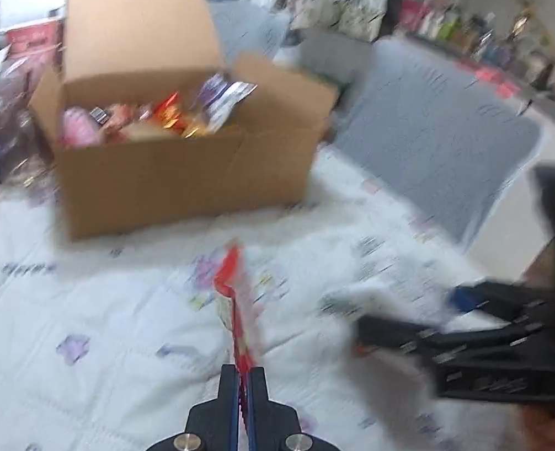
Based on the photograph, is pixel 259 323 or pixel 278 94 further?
pixel 278 94

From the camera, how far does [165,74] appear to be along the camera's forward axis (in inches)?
16.43

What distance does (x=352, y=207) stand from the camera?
37.5 cm

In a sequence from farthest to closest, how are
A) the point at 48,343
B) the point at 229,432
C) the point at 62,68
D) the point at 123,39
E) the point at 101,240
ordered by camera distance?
the point at 123,39 → the point at 62,68 → the point at 101,240 → the point at 48,343 → the point at 229,432

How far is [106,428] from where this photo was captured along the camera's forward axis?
14.4 centimetres

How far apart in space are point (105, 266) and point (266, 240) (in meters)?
0.138

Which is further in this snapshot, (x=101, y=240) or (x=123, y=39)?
(x=123, y=39)

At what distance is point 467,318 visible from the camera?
24.9cm

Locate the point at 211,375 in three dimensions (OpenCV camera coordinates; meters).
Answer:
(-0.039, 0.090, 0.187)

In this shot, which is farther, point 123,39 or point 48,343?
point 123,39

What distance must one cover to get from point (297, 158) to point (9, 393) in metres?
0.298

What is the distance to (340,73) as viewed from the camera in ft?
7.358

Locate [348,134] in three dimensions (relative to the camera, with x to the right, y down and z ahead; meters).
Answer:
(0.171, -0.221, 0.784)

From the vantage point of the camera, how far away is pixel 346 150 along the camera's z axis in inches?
30.96

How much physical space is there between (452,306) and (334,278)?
101 millimetres

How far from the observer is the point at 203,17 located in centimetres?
46.9

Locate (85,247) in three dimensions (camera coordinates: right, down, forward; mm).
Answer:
(-155, 13, 244)

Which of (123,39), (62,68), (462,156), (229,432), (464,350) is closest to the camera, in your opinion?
(229,432)

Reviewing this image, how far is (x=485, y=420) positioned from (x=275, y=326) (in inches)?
7.36

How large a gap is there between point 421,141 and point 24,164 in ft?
2.350

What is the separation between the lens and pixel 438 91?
26.28 inches

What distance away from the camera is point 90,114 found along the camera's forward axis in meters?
0.374

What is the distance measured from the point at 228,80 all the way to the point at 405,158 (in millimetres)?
429
